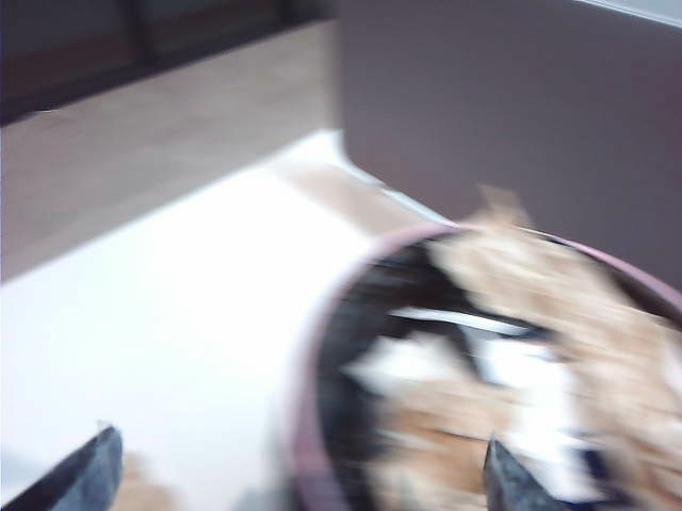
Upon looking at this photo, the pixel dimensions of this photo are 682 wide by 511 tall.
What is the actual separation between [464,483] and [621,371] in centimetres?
10.4

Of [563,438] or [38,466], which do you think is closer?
[563,438]

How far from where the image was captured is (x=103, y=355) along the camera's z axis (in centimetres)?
56.0

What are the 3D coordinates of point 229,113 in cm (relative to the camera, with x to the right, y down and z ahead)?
(-60.7, -72.7, 250.9)

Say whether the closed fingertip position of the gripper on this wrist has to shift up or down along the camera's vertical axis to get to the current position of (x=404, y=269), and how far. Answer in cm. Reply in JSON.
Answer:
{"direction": "up", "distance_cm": 2.7}

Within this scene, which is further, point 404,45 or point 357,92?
point 357,92

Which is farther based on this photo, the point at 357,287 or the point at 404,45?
the point at 404,45

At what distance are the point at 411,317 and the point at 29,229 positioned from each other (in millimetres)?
1951

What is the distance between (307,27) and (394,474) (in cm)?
365.8

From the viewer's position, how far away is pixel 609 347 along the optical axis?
0.252m

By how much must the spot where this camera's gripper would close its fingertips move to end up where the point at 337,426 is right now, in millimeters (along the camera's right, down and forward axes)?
(4, 49, 146)

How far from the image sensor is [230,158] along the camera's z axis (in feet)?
7.238

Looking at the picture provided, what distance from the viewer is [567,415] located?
244 millimetres

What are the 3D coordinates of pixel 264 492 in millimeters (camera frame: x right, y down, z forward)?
(-77, 223, 455)

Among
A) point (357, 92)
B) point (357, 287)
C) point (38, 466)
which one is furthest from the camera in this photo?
point (357, 92)

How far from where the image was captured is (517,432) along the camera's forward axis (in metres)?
0.237

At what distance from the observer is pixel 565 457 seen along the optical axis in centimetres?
23.4

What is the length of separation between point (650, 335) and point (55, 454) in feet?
1.705

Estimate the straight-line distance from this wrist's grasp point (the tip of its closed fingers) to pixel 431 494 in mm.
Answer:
138

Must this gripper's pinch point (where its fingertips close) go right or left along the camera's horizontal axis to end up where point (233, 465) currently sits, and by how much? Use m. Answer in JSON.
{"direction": "left", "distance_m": 0.101}

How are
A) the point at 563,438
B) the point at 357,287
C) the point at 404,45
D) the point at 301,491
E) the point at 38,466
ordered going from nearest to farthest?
1. the point at 301,491
2. the point at 563,438
3. the point at 357,287
4. the point at 38,466
5. the point at 404,45

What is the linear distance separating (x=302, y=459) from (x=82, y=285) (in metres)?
0.535

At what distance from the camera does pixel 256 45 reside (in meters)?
3.176

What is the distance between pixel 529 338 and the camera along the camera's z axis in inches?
10.54

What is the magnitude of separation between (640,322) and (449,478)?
0.452 feet

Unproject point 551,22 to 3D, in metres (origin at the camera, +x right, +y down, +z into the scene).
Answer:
(0.196, -0.222, 0.468)

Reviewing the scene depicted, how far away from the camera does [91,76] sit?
2.644m
